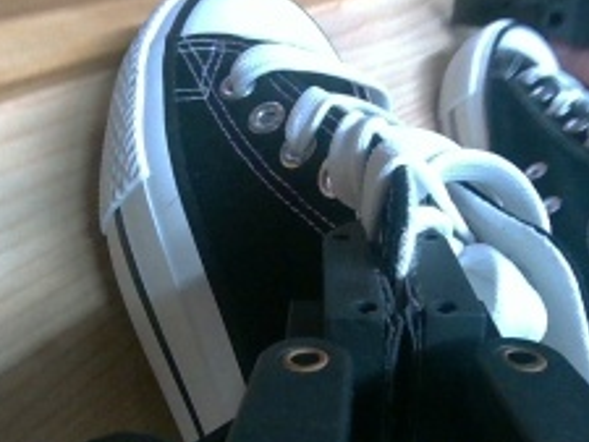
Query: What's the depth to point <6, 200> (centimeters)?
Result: 15.9 centimeters.
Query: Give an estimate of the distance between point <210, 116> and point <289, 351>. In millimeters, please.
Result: 107 millimeters.
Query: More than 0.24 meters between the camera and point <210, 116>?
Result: No.
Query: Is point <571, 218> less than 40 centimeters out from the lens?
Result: Yes.
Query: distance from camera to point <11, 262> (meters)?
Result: 0.150 meters.
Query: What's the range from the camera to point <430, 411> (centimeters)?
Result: 8.1 centimeters.
